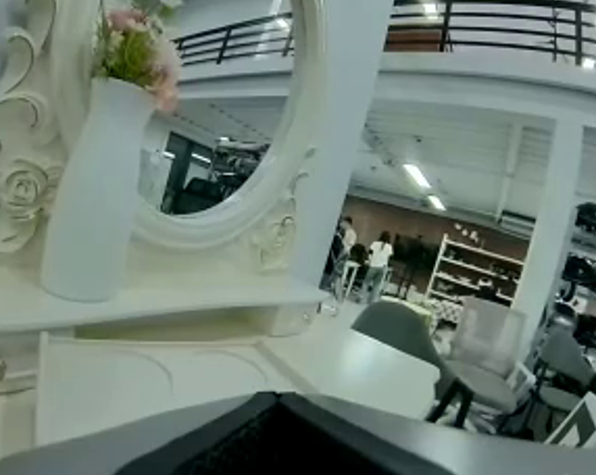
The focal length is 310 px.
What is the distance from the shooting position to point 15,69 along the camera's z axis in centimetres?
24.0

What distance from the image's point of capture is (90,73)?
28.0 cm

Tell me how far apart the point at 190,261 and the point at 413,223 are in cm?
525.0

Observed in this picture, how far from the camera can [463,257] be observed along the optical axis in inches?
202.78

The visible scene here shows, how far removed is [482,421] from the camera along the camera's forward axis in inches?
73.18

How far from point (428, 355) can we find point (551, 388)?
130.8 centimetres

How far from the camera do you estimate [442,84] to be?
2658 mm

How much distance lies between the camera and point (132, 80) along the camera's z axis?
28.1 centimetres

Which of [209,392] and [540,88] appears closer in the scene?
[209,392]

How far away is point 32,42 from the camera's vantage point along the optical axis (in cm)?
23.9

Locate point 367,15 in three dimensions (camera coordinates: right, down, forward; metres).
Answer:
(0.225, -0.687, 0.853)

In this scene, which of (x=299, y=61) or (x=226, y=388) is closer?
(x=226, y=388)

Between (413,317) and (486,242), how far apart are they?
4773 mm

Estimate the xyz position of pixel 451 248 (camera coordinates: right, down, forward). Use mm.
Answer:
(2663, 195, 5216)

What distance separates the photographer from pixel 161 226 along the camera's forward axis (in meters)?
0.455

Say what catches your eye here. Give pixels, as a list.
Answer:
- oval mirror [213, 84]

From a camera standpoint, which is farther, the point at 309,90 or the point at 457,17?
the point at 457,17

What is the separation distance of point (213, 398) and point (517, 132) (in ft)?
11.872
